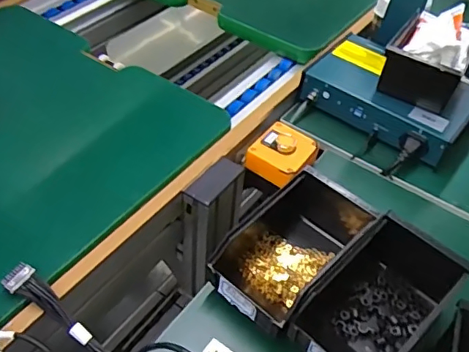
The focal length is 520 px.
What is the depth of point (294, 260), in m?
0.535
